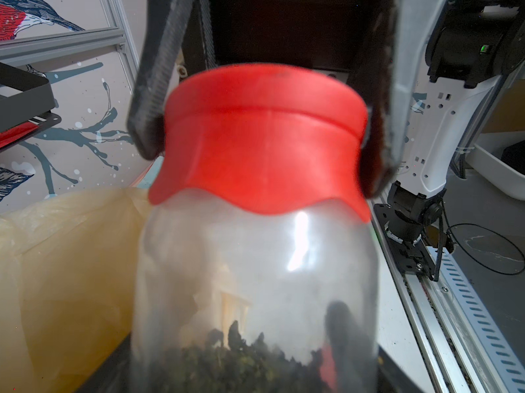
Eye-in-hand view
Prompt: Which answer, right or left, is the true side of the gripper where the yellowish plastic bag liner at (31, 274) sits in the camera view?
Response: Left.

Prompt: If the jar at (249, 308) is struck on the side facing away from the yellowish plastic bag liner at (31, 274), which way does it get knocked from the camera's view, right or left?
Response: Left.

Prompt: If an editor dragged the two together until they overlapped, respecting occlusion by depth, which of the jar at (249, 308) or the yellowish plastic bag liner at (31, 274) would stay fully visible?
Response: The jar.

